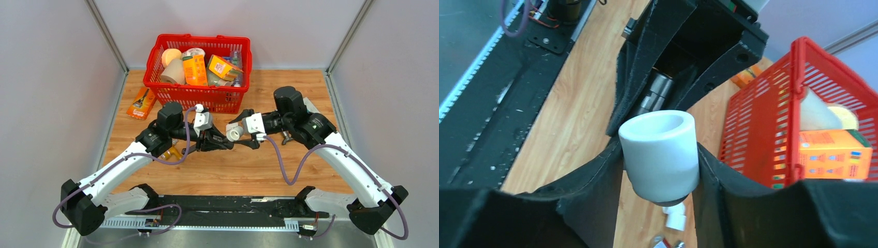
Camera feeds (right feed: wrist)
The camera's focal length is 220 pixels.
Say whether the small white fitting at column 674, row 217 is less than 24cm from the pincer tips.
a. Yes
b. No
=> b. No
